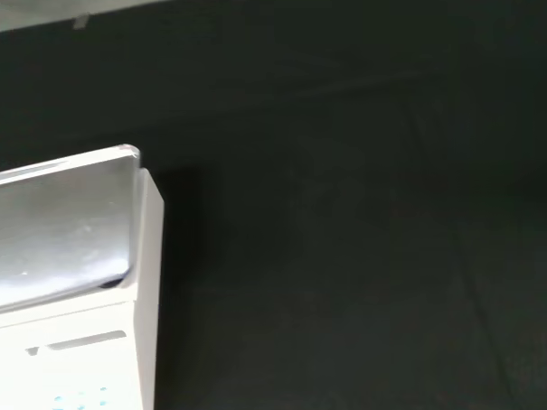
1. At which pixel can you see the scale, and how far away, in cm? (Use 'n/a' if it's out of view.)
<66, 257>, 44.2cm
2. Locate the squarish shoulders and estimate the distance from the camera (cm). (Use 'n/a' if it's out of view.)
n/a
3. Camera distance of the spot at <182, 325>? Answer in a sentence.
The depth is 46.6cm.
4. Measure the straight-line distance from the spot at <513, 158> to the spot at <384, 144>. Answer in a sentence.
It comes to 12.3cm.
